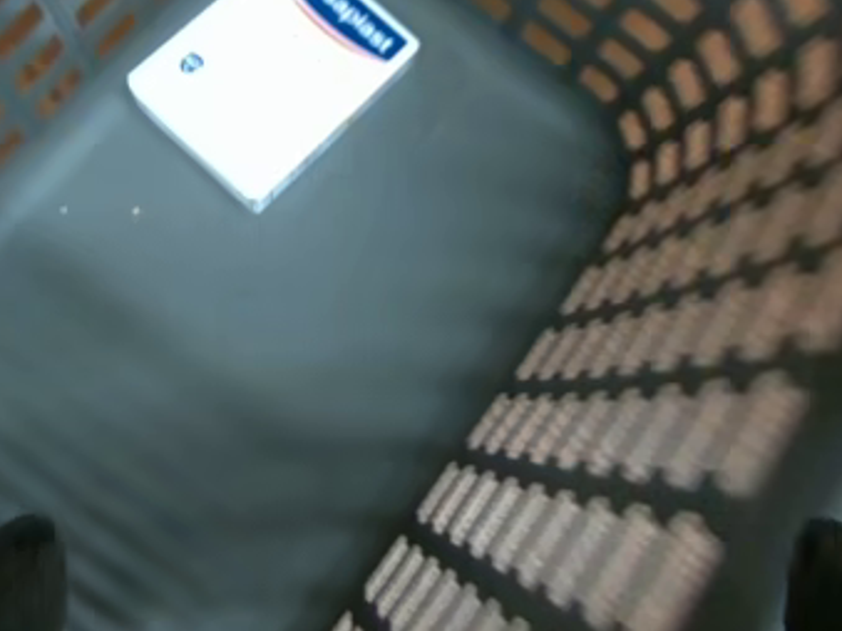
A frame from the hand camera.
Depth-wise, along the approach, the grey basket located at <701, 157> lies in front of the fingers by 24.8 cm.
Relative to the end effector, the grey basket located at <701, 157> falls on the right.
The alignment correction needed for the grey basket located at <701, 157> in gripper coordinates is 11.8 cm to the right and 3.0 cm down.
